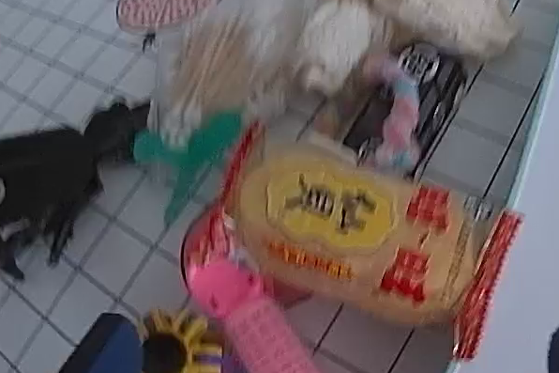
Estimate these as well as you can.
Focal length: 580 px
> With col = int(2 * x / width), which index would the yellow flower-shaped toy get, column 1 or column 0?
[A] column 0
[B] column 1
A
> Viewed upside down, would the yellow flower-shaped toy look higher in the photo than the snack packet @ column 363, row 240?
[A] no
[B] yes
B
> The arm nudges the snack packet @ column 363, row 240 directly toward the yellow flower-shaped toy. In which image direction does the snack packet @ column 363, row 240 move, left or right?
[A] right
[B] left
B
